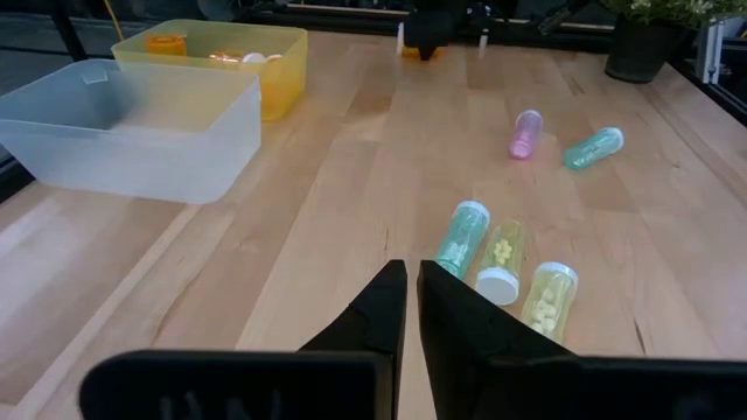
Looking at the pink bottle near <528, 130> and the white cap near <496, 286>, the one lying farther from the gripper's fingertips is the pink bottle.
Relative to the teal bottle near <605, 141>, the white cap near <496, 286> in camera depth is closer.
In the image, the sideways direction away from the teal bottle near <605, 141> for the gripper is left.
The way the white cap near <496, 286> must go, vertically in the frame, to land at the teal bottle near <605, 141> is up.
